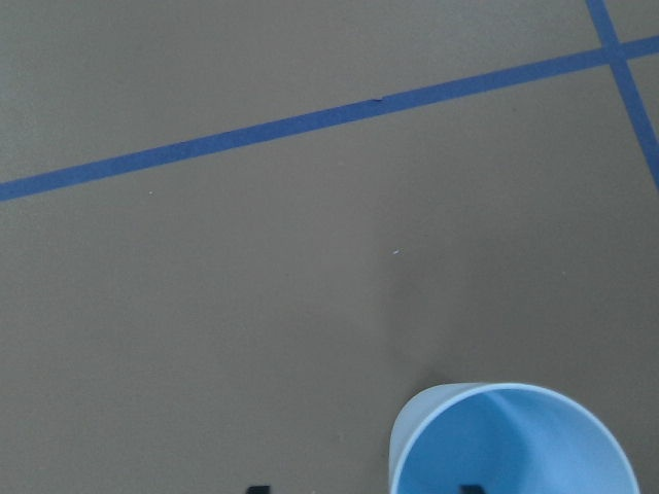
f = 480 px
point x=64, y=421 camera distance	23.2 cm
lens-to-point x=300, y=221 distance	24.7 cm
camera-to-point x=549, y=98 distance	25.7 cm
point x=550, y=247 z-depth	24.5 cm
